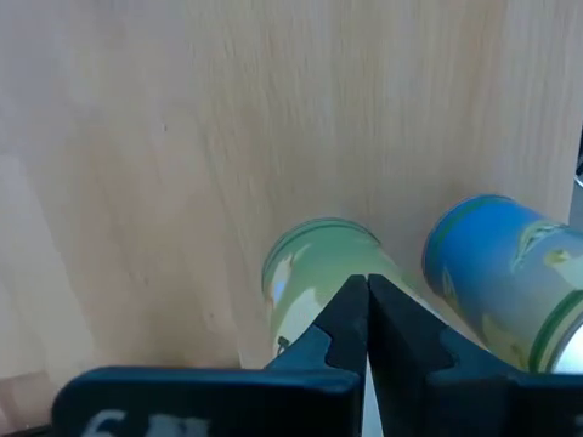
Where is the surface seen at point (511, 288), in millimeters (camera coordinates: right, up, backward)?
(85, -27, -144)

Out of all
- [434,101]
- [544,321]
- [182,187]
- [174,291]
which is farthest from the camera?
[174,291]

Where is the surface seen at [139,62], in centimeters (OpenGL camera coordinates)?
(-11.1, 11.5, -29.9)

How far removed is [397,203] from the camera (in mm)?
200

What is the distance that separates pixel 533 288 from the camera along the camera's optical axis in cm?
13.5

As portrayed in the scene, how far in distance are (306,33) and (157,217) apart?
0.218 m

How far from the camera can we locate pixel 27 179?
0.315 metres

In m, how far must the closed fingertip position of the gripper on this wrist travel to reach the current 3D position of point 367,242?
0.079

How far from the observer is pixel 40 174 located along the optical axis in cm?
31.5

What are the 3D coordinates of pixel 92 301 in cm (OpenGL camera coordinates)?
(-17.0, -7.2, -35.2)

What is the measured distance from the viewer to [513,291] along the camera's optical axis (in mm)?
143

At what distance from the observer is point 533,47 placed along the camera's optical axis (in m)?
0.183

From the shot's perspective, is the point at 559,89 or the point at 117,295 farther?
the point at 117,295

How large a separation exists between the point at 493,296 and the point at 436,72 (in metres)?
0.107

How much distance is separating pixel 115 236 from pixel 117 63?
0.440 feet

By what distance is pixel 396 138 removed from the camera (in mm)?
190

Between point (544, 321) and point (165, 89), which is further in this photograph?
point (165, 89)

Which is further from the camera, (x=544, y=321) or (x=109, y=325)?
(x=109, y=325)

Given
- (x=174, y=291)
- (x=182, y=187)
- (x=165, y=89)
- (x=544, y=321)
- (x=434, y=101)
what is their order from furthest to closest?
(x=174, y=291) > (x=182, y=187) > (x=165, y=89) > (x=434, y=101) > (x=544, y=321)

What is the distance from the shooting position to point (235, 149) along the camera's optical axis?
182 mm

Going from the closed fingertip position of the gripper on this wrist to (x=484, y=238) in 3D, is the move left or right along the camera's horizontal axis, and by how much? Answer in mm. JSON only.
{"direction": "right", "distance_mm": 69}

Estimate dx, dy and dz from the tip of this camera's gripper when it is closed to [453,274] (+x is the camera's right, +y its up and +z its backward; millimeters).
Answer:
(57, -7, -72)

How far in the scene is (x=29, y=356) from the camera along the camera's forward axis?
0.360 meters

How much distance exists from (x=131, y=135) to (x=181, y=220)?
77mm

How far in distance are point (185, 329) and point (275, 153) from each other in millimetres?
246

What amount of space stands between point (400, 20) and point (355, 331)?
156 mm

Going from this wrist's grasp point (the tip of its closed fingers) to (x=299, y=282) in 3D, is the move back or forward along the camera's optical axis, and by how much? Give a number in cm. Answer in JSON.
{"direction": "forward", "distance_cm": 5.0}
